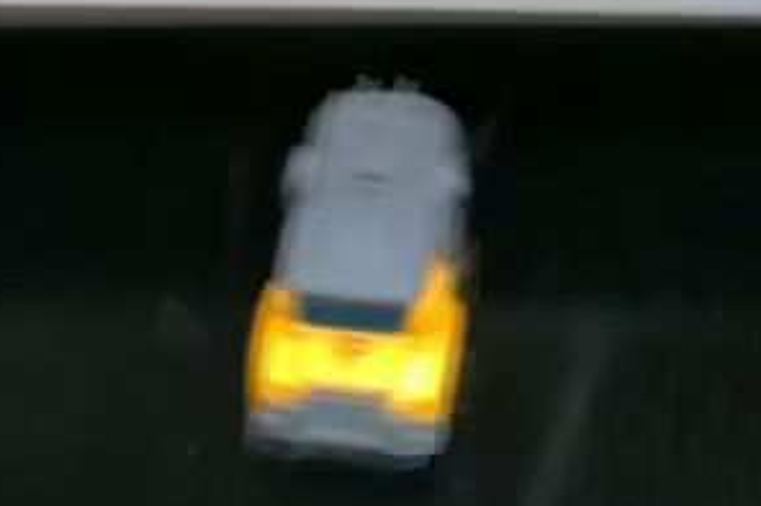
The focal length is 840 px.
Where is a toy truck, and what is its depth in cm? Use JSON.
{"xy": [361, 312], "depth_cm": 22.6}
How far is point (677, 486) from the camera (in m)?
0.261
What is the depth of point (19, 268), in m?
0.324
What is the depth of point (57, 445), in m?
0.276
